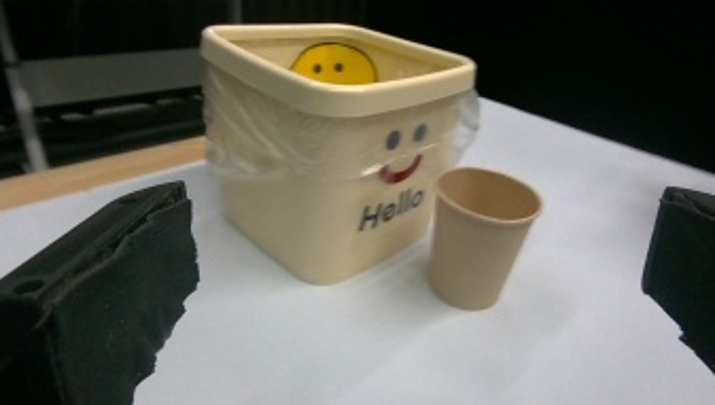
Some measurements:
camera depth of the cup at (480, 236): 28.3 cm
camera depth of the surface at (185, 124): 210.3 cm
lens-to-surface at (567, 185) distance: 51.2 cm
the surface at (499, 336) z distance from camera: 30.5 cm
the surface at (660, 185) camera distance: 53.7 cm
